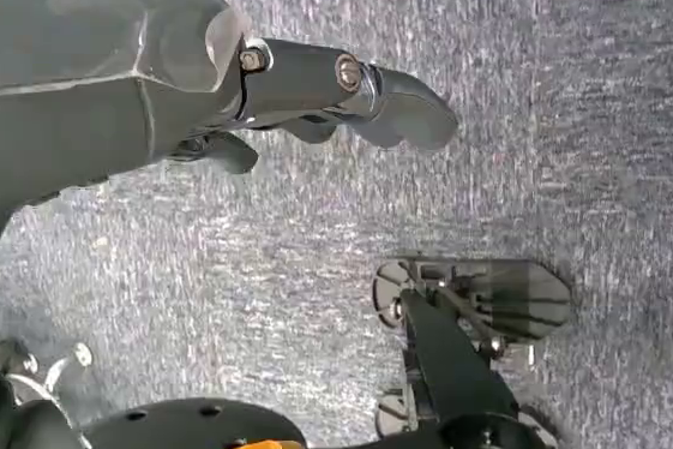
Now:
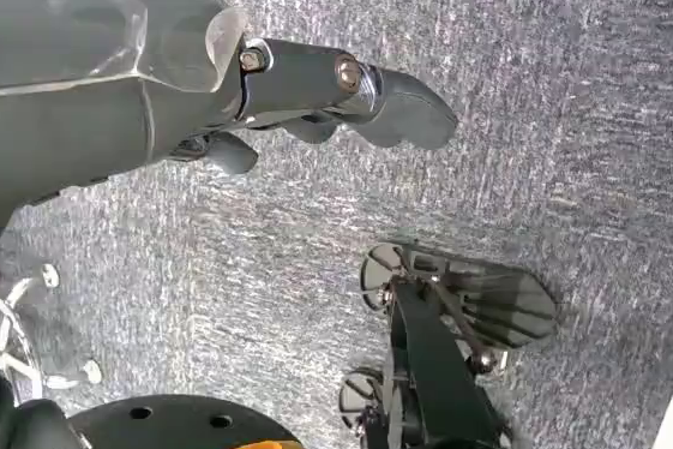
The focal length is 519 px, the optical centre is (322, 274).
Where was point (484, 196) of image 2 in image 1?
[475, 195]
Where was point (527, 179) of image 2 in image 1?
[513, 171]
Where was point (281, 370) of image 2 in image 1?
[315, 407]
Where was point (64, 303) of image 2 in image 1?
[99, 379]
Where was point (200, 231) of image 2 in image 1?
[215, 283]
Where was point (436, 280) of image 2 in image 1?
[443, 285]
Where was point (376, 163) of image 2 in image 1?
[367, 186]
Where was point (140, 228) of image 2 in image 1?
[160, 292]
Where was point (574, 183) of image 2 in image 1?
[559, 165]
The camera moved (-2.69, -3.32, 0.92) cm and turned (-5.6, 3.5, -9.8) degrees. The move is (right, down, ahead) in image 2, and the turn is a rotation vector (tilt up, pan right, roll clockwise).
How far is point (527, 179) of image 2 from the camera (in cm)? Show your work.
In image 1: (513, 171)
Lens distortion: small
Corrected for the turn = (513, 171) rotated by (5.6, -3.5, 9.8) degrees = (500, 152)
Disparity in x = 500 - 527 = -27 px
Pixels from centre = 500 - 322 = 178 px
Depth = (focal length * move right - pixels from centre * move ahead) / disparity = (519 * (-2.69) - 178 * 0.92) / (-27) = (-1396.11 - 163.76) / (-27) = -1559.87 / (-27) = 57.8 cm
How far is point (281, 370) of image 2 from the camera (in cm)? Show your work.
In image 1: (315, 407)
Lens distortion: small
Corrected for the turn = (315, 407) rotated by (5.6, -3.5, 9.8) degrees = (266, 349)
Disparity in y = 349 - 370 = -21 px
Pixels from centre = 349 - 274 = 75 px
Depth = (focal length * move down - pixels from centre * move ahead) / disparity = (519 * (-3.32) - 75 * 0.92) / (-21) = (-1723.08 - 69) / (-21) = -1792.08 / (-21) = 85.3 cm
